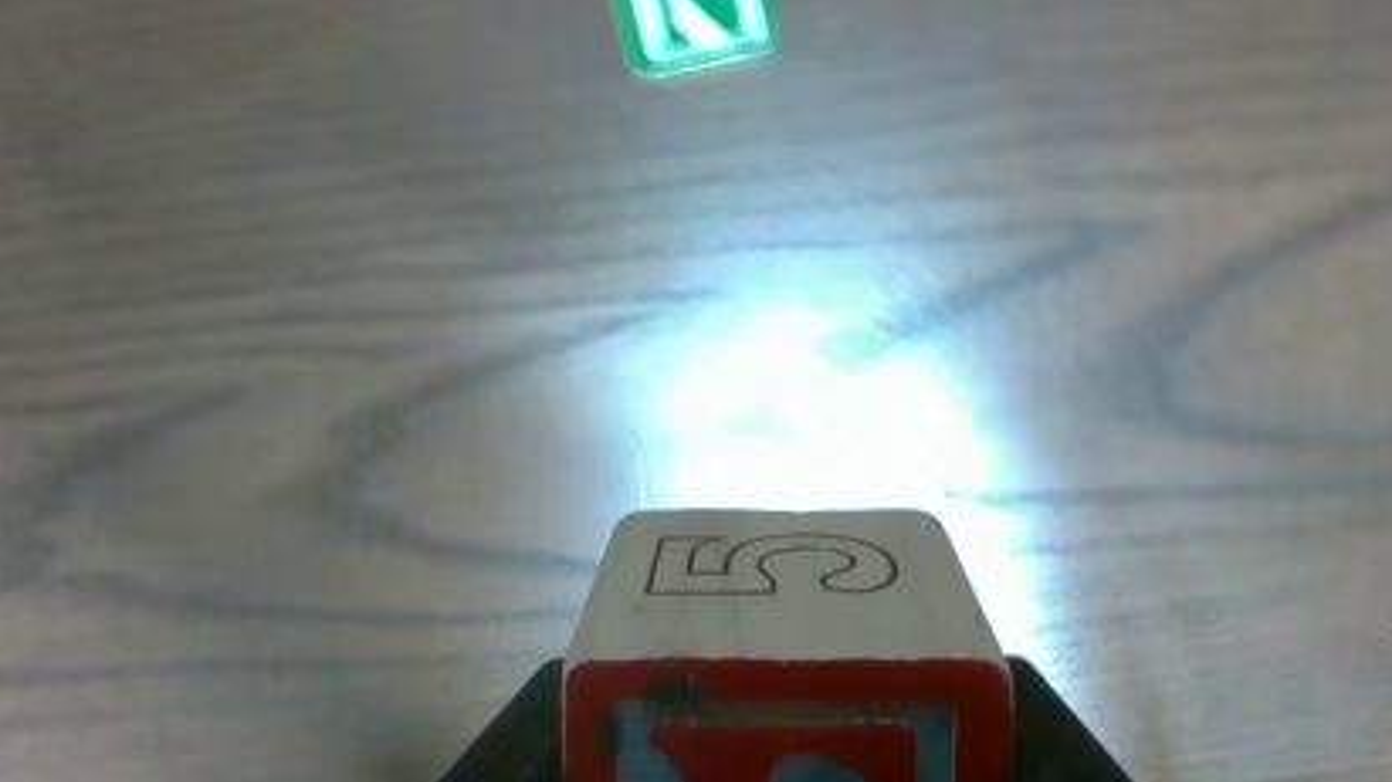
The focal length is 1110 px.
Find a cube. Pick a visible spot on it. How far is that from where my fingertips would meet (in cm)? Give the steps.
Where the fingertips would meet: pixel (753, 726), depth ~ 9.5 cm
Cube: pixel (790, 675), depth ~ 7.0 cm
Ahead = object depth - fingertip depth = 7.0 - 9.5 = -2.5 cm
Right of the fingertips ~ 0.3 cm
Down from the fingertips ~ -1.2 cm
Straight-line distance = sqrt(ahead**2 + right**2 + down**2) = sqrt((-2.5)**2 + 0.3**2 + (-1.2)**2) = 2.8 cm
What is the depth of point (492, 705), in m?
0.309
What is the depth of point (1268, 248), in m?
0.264
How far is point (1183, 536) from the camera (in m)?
0.293
